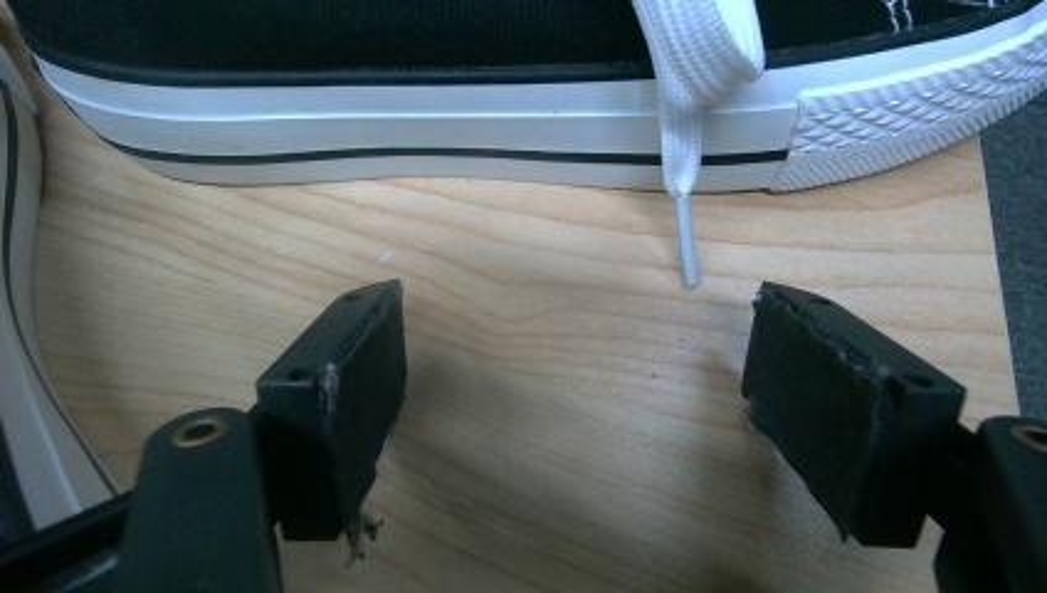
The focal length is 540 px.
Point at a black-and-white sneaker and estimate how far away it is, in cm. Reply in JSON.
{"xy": [260, 92], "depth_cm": 10.6}
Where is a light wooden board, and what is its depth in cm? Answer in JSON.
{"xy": [583, 475], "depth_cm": 10.2}
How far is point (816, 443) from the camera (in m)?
0.074
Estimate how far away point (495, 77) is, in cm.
10.6
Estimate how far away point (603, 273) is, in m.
0.121
